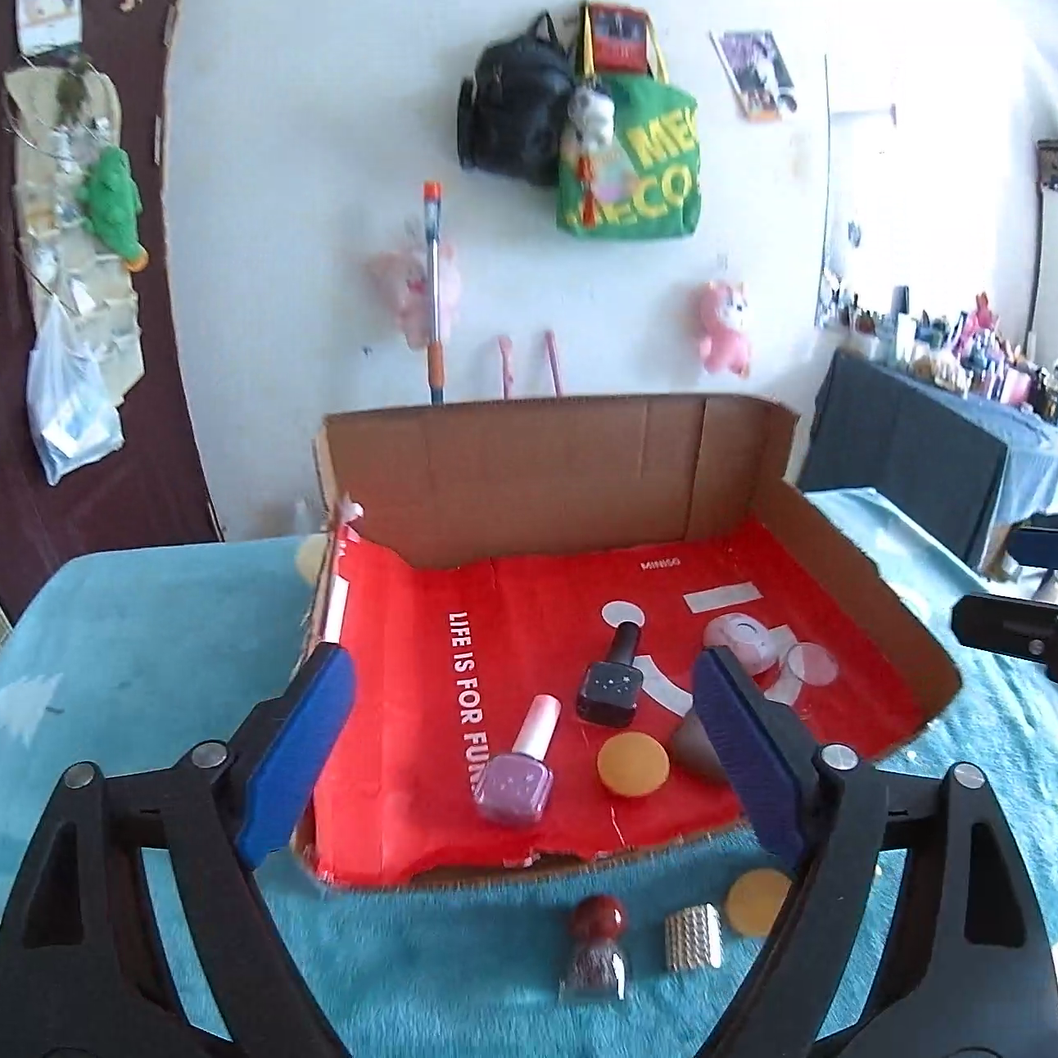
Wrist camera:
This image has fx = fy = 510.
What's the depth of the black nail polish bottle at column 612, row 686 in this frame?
Estimated at 27.1 cm.

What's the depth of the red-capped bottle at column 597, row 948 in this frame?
Estimated at 14.9 cm.

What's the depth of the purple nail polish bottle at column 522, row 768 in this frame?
Estimated at 22.9 cm.

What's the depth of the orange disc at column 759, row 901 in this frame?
Estimated at 16.2 cm.

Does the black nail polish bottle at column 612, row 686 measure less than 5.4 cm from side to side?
Yes

